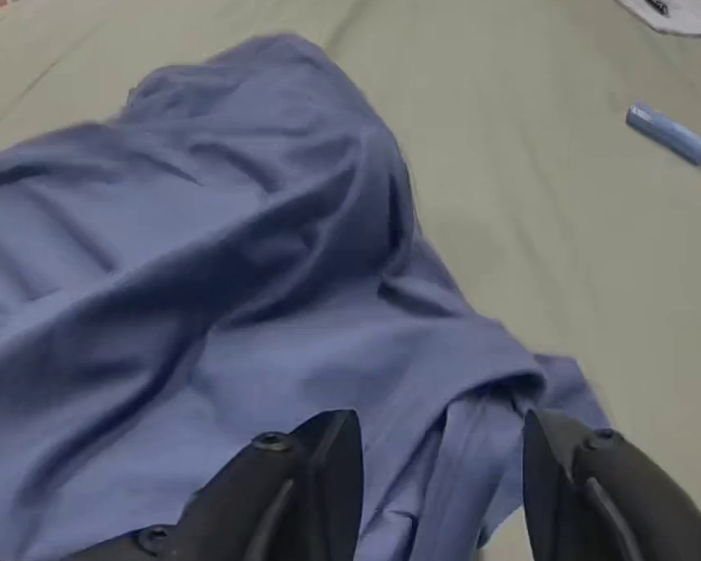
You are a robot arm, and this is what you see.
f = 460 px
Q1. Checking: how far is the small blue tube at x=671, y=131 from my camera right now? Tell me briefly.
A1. Close to 25.4cm.

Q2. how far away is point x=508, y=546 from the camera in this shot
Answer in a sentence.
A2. I'd estimate 13.7cm.

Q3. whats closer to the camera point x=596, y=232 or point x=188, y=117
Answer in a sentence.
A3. Point x=596, y=232 is nearer the lens.

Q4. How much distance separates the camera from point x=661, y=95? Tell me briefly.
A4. Maybe 29.9cm.

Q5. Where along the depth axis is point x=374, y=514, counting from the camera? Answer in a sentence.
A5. The depth is 14.2cm.

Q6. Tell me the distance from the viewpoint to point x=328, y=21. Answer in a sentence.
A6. It's roughly 42.5cm from the lens.

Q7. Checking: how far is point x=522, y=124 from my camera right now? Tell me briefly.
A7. Maybe 28.3cm.

